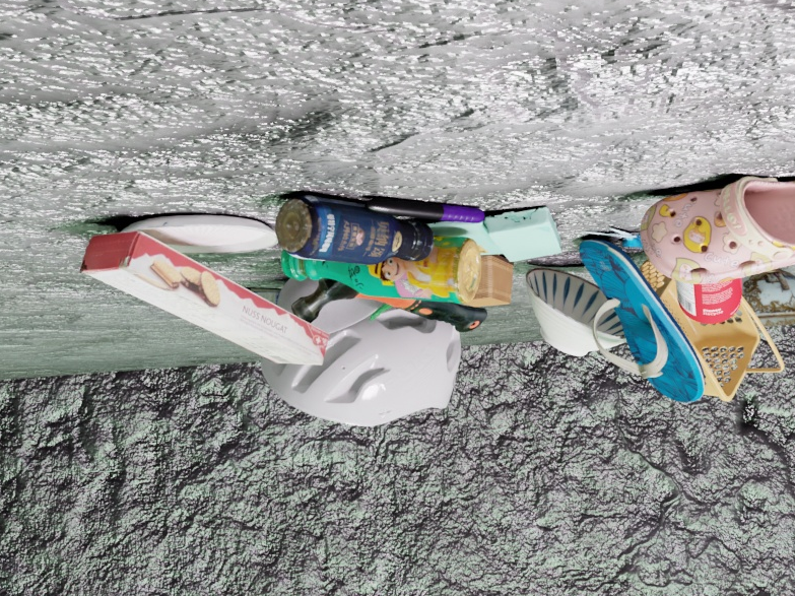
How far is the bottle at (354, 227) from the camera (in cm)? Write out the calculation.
Opposite edges: (274, 223), (433, 243)
Real span ≈ 14.7 cm
Span in the image = √((433 − 274)² + (243 − 223)²) = 160 px
Focal length ≈ 930 px
Distance = focal length × real span ÷ span in the image = 930 × 14.7 ÷ 160 = 85.4 cm
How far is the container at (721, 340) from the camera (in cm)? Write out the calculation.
Opposite edges: (650, 262), (720, 399)
Real span ≈ 20.0 cm
Span in the image = √((720 − 650)² + (399 − 262)²) = 154 px
Distance = focal length × real span ÷ span in the image = 930 × 20.0 ÷ 154 = 120.8 cm
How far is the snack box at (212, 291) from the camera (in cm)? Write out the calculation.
Opposite edges: (88, 241), (325, 353)
Real span ≈ 26.6 cm
Span in the image = √((325 − 88)² + (353 − 241)²) = 262 px
Distance = focal length × real span ÷ span in the image = 930 × 26.6 ÷ 262 = 94.4 cm
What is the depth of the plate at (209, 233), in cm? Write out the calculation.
Opposite edges: (122, 231), (275, 231)
Real span ≈ 15.0 cm
Span in the image = 275 − 122 = 153 px
Distance = focal length × real span ÷ span in the image = 930 × 15.0 ÷ 153 = 91.2 cm
